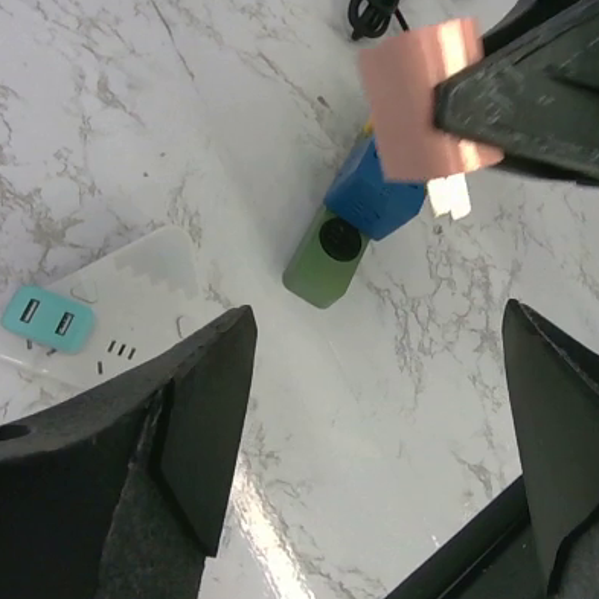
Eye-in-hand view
Prompt: A list of the two items meant to run from right to left was accidentally written left to right. Which item heads that mistaken list, the green socket block at pixel <319, 273> or the plug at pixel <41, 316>?
A: the green socket block B: the plug
Response: B: the plug

Prompt: Which of the green socket block at pixel <319, 273> or the plug could the wrist camera touch with a longer straight move?
A: the green socket block B: the plug
Response: A: the green socket block

Prompt: A bar sliding in from the left side of the image would reach which one last, the green socket block at pixel <319, 273> or the plug?
A: the green socket block B: the plug
Response: A: the green socket block

